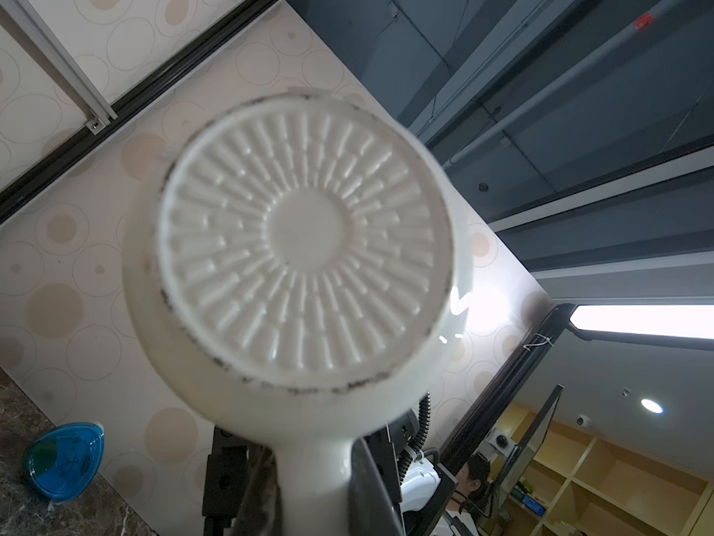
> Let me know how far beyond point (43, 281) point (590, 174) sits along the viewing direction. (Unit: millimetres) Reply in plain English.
The depth gap between point (43, 281) and the farther point (590, 174) is 2230 millimetres.
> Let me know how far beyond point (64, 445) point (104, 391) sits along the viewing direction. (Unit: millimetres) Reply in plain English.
The depth gap between point (64, 445) and the farther point (104, 391) is 182 millimetres.
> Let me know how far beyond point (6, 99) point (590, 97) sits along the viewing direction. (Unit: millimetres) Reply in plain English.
The depth gap between point (6, 99) and the farther point (590, 97) is 2007 millimetres.
